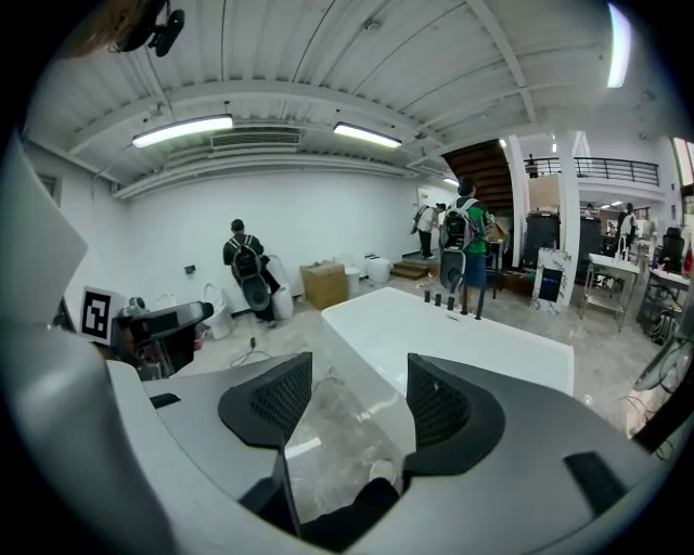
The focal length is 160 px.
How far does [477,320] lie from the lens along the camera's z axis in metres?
0.868

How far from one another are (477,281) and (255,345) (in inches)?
109.00

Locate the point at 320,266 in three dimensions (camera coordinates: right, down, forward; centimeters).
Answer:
(-59.2, -16.7, 280.5)

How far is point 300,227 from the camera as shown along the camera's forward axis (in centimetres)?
300.5

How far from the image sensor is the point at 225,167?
182.3cm

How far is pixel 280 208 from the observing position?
108.06 inches

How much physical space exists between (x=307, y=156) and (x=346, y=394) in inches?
129.52

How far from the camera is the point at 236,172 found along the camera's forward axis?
2.161 m

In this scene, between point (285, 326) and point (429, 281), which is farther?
point (429, 281)

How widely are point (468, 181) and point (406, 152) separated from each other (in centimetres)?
234.2

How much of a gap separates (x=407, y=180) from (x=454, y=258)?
12.312 ft

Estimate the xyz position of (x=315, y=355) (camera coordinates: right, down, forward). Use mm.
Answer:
(-413, 831, 1591)

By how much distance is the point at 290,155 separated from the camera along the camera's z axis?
7.265 ft

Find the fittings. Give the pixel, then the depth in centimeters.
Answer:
(451, 301), 102.2 centimeters

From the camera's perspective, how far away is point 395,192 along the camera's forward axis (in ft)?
13.469

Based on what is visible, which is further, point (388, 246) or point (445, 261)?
point (388, 246)

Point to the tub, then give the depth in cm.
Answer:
(467, 343), 73.0 cm

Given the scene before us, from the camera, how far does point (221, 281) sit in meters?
2.381

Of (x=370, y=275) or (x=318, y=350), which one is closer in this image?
(x=318, y=350)
